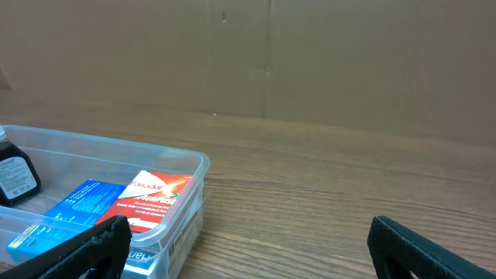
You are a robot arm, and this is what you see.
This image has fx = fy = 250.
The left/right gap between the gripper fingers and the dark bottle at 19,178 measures 316 mm to the left.
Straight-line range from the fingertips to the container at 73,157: 347 mm.
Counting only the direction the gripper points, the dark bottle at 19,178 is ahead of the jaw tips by 218 mm.
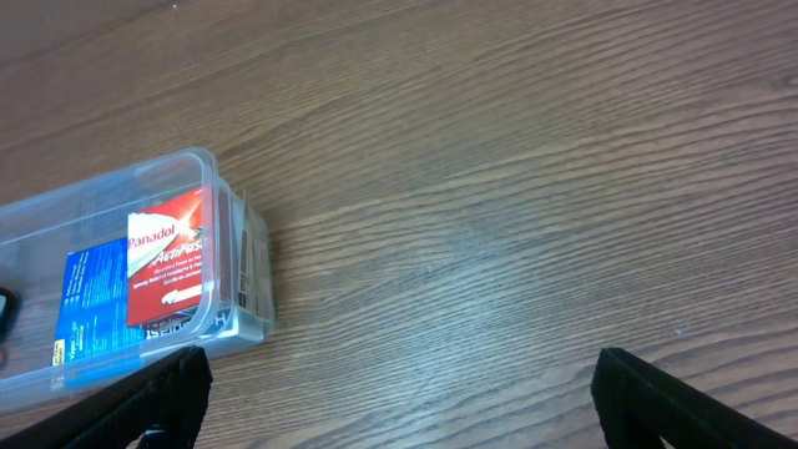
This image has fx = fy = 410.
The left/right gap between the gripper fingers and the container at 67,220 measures 258 mm to the left.
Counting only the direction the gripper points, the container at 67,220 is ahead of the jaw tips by 213 mm.
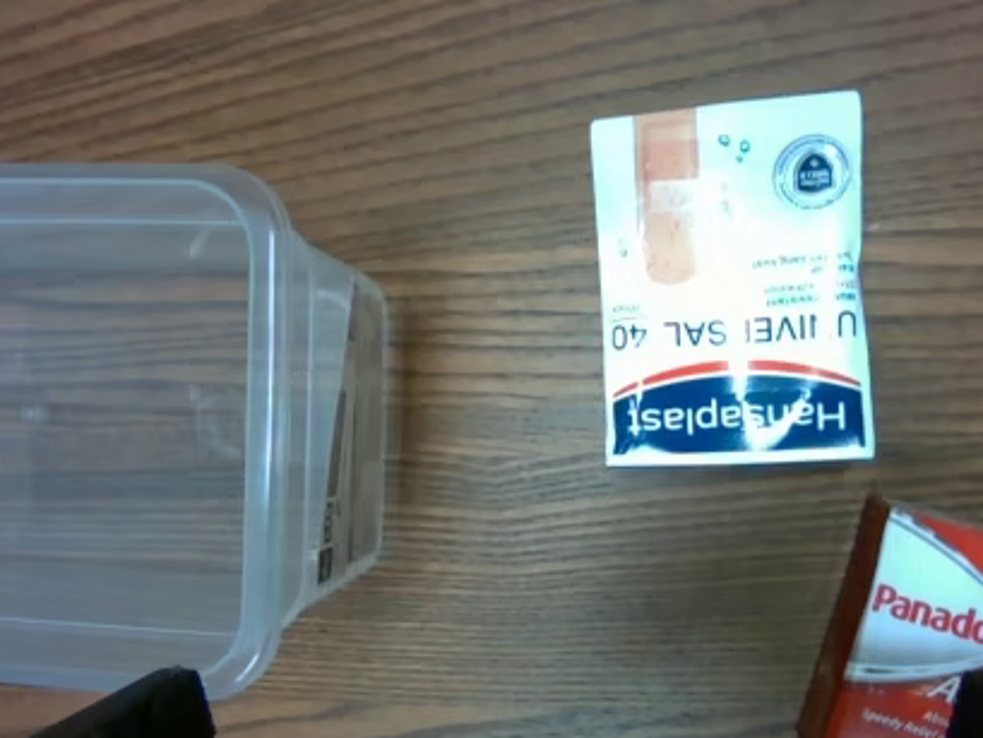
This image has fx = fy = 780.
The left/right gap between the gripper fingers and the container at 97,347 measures 188 mm to the left.
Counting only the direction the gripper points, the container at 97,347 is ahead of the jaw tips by 220 mm.
